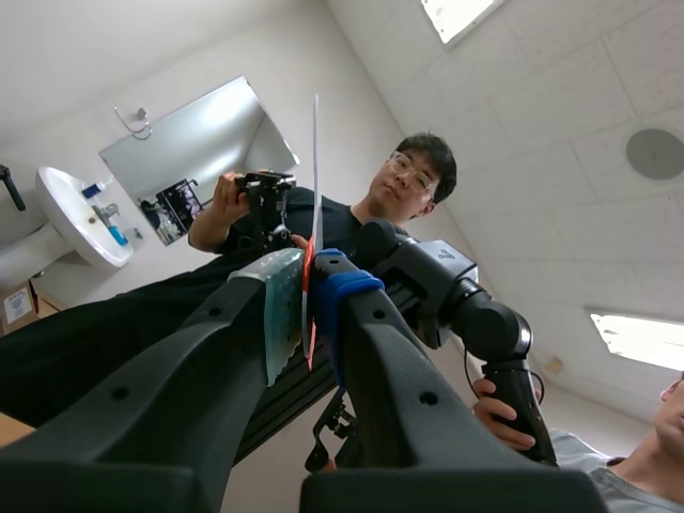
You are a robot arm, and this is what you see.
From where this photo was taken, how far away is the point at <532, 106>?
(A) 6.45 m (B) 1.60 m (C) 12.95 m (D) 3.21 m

(B) 1.60 m

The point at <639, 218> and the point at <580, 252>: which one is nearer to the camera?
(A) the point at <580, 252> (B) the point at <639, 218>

(B) the point at <639, 218>

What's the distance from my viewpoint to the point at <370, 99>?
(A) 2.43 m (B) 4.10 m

(A) 2.43 m

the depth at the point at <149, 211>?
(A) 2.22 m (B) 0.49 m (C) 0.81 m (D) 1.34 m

(A) 2.22 m

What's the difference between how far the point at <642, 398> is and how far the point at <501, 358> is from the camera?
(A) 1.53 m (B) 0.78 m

(A) 1.53 m

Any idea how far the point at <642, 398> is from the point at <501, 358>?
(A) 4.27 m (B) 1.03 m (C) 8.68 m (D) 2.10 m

(D) 2.10 m

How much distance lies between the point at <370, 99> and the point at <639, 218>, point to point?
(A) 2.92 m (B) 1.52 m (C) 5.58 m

(B) 1.52 m

